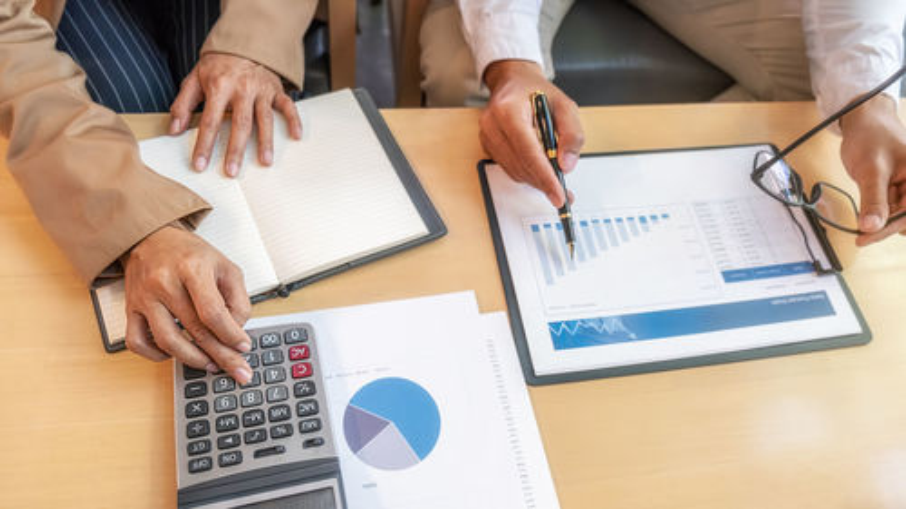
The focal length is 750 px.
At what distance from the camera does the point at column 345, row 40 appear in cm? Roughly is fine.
89cm
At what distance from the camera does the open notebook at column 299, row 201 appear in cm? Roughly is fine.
62cm
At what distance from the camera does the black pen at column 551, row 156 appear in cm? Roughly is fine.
64cm
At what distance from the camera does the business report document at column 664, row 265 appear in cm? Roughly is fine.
64cm
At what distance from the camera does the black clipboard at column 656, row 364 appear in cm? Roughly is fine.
59cm
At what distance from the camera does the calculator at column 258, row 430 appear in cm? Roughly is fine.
52cm
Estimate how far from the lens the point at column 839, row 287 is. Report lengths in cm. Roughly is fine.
65cm
